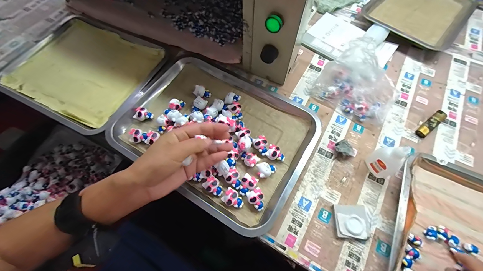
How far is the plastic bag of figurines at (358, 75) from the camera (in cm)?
41.6
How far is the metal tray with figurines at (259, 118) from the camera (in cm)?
42.4
